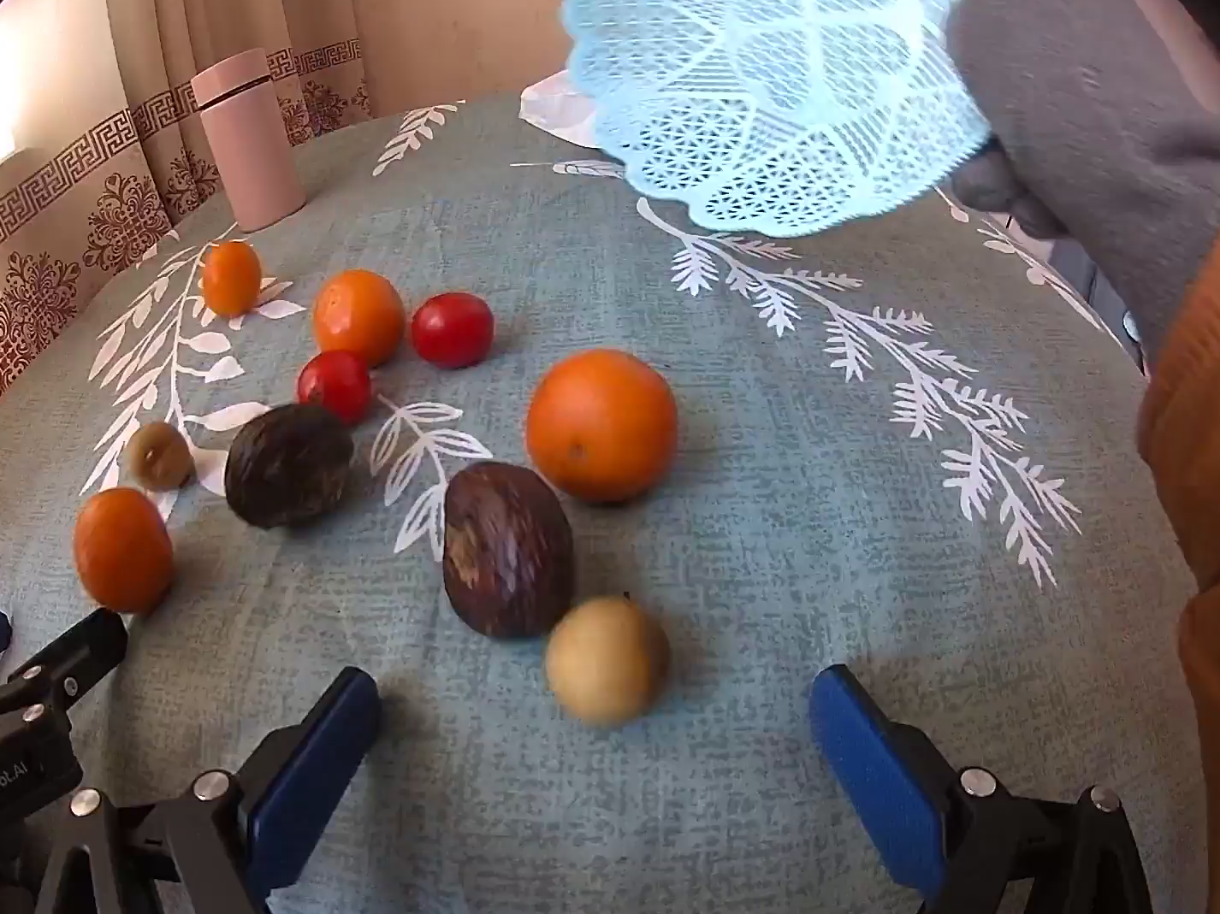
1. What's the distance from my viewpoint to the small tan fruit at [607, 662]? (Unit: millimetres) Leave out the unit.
96
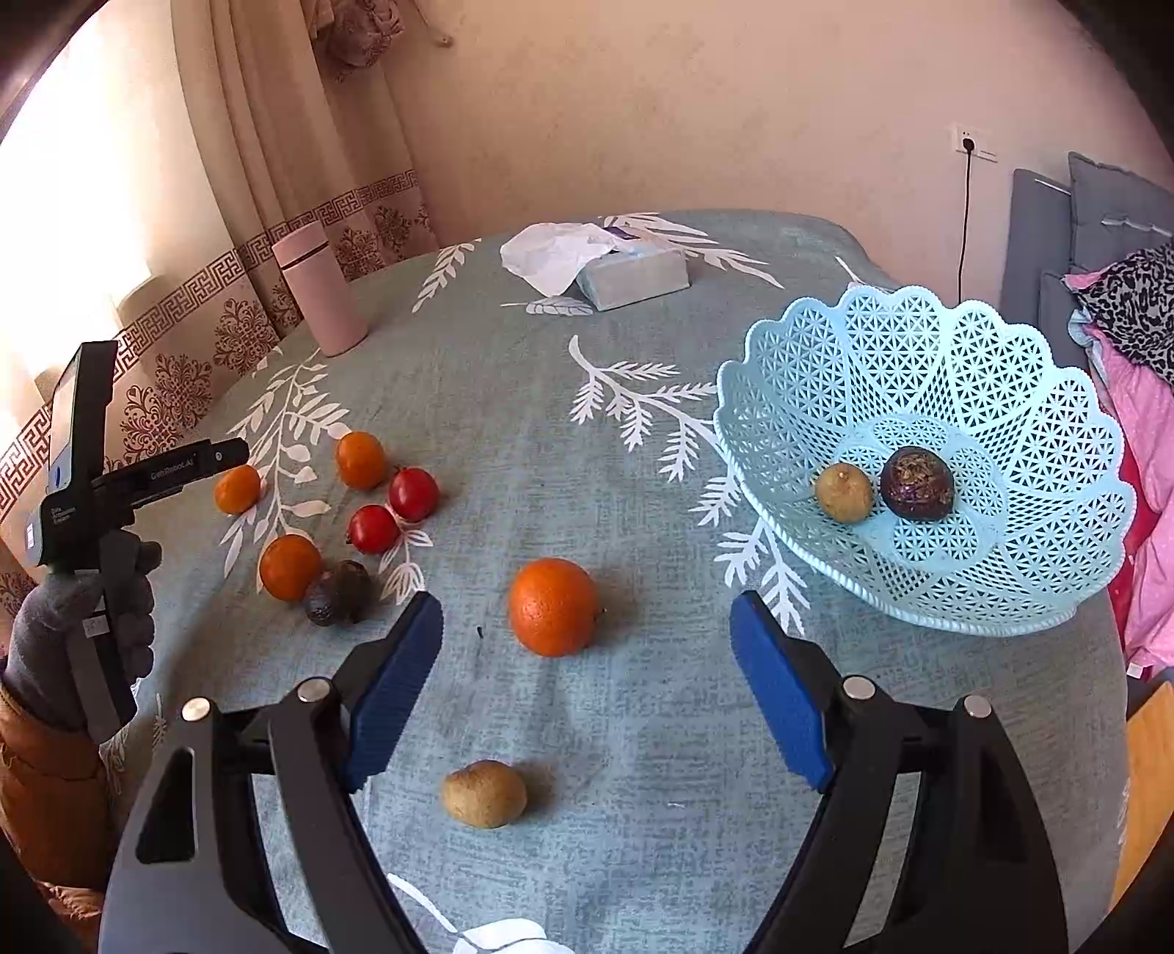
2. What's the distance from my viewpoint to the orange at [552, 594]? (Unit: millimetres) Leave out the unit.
158
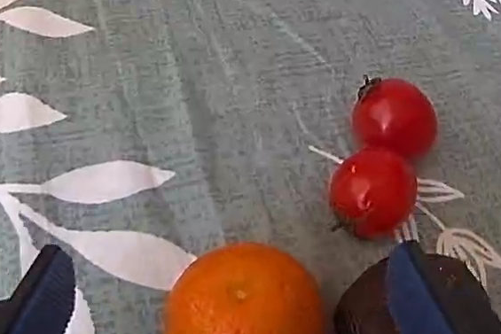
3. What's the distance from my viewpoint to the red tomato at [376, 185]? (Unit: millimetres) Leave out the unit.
155
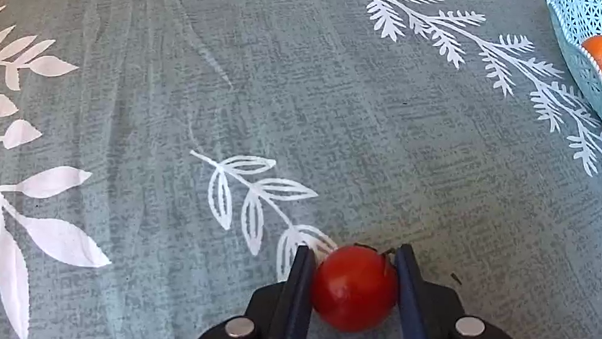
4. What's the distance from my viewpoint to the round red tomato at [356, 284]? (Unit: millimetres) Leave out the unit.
103
